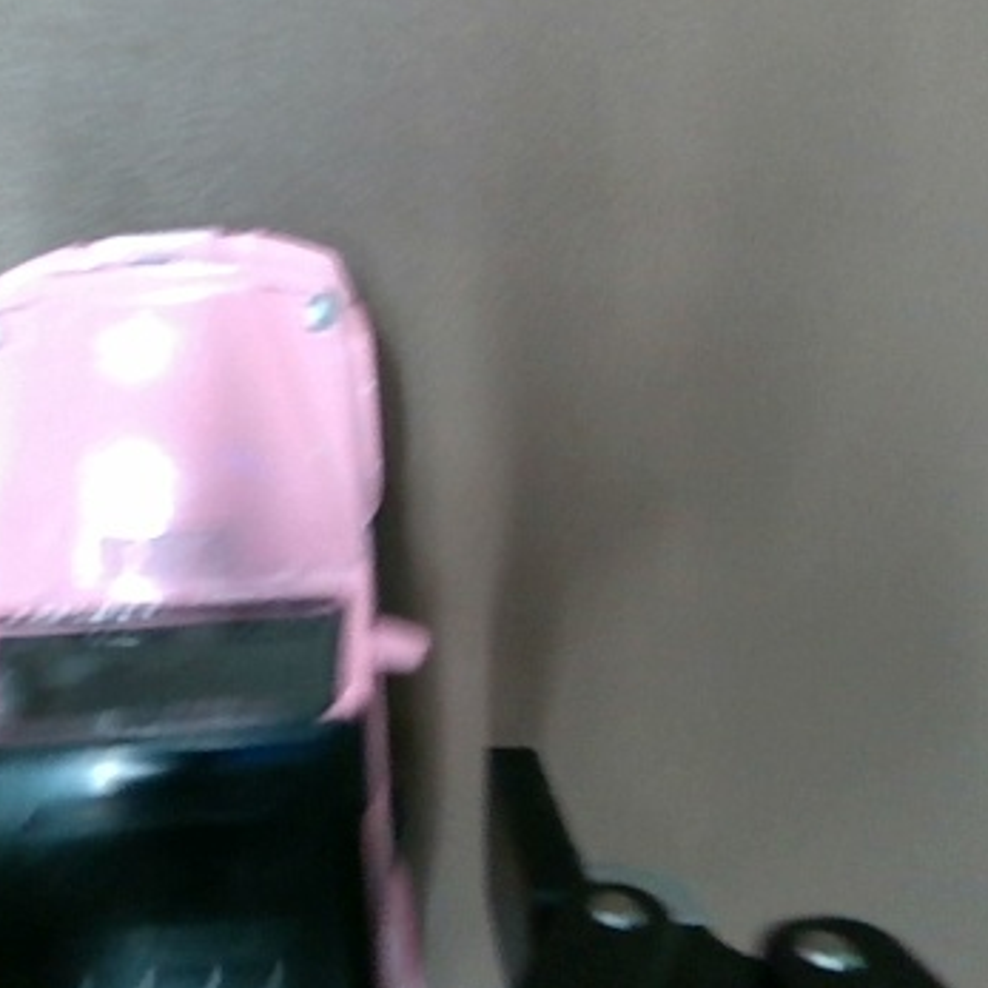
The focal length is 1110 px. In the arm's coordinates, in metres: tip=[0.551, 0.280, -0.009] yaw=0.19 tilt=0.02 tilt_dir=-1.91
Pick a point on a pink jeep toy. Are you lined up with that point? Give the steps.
Pink jeep toy: pixel (160, 693)
Where the gripper would land: (261, 794)
Gap right in the image ≈ -0.006 m
Gap up in the image ≈ 0.036 m
Image right, in the arm's axes = (cos(yaw), sin(yaw)) = (cos(0.19), sin(0.19)) = (0.982, 0.189)
Image up, in the arm's axes = (-sin(yaw), cos(yaw)) = (-0.189, 0.982)
Move = gap right × image right + gap up × image up = -0.006 × (0.982, 0.189) + 0.036 × (-0.189, 0.982) = (-0.013, 0.034) m
Goal = tip + move = (0.551, 0.280) + (-0.013, 0.034) = (0.538, 0.314) m
Distance to move = √((-0.013)² + 0.034²) = 0.036 m
Lined up (within 0.02 m)? 0.036 ≥ 0.02, so no
